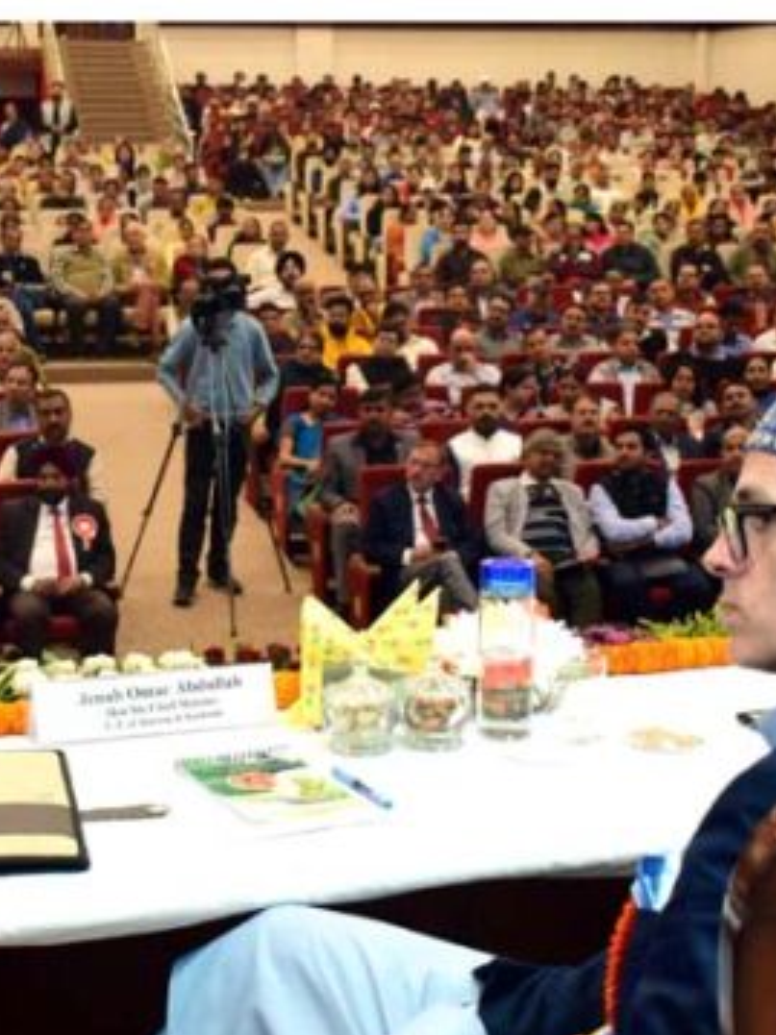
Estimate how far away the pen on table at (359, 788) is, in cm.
262.5
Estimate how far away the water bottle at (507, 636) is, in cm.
289.5
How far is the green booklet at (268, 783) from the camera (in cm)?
258.8
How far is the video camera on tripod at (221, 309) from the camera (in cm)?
742.6
